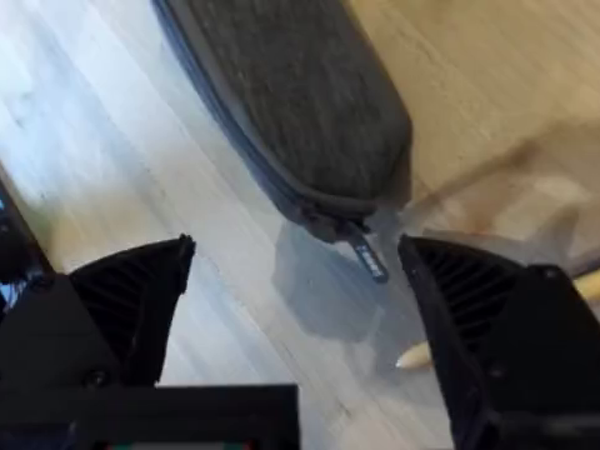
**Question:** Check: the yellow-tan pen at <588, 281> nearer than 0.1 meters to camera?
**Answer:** no

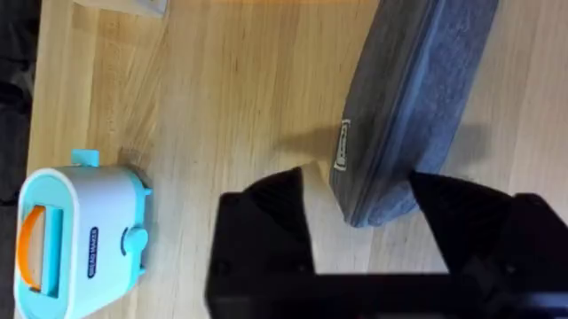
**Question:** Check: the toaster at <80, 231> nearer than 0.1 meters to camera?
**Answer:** no

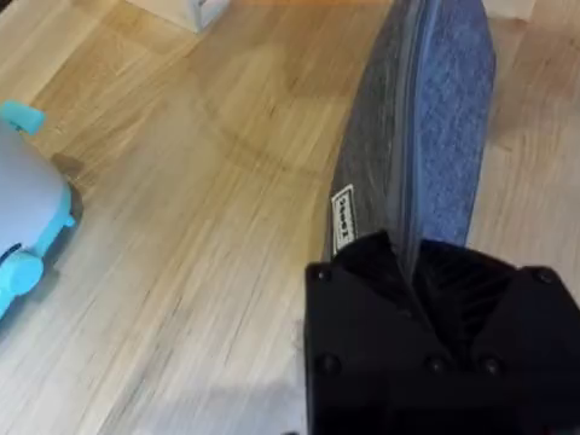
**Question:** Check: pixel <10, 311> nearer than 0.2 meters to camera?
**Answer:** no

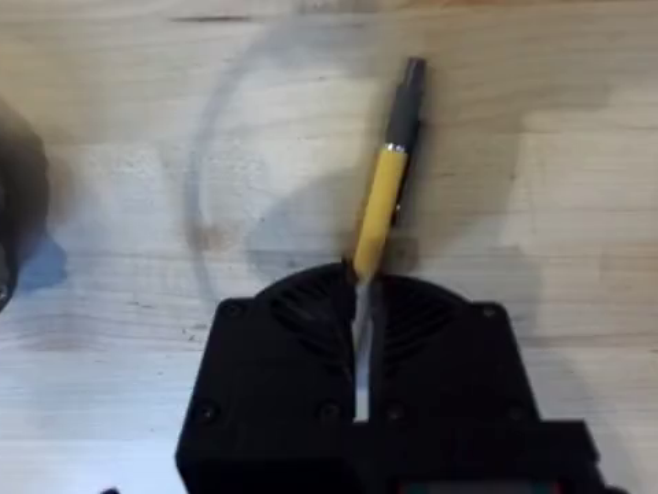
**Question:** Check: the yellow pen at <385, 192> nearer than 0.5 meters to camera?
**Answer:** yes

